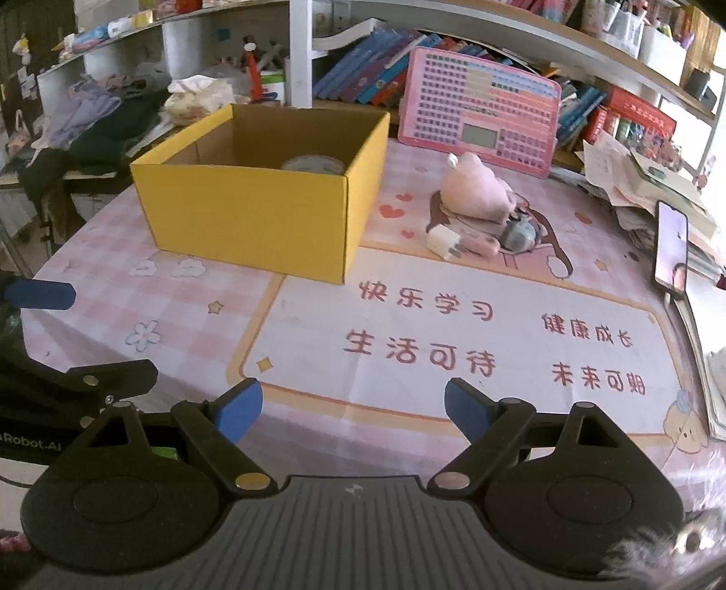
Query: Say the depth of pixel (108, 448). Give it in centimeters.
Result: 5.5 cm
Query: What is the depth value of pixel (615, 366)? Give it in centimeters.
Result: 27.9 cm
Query: What's the camera depth reading for pixel (217, 518)? Give it in centimeters.
Result: 4.5 cm
Query: I need to know if pixel (519, 62) is closer than 20 cm to the camera. Answer yes or no.
Result: no
Query: Pixel (455, 50) to pixel (376, 298), how far? Give it in centimeters.
Result: 58.7 cm
Query: Work out how far pixel (519, 62) is from pixel (108, 448). Give it in centimeters.
Result: 79.1 cm
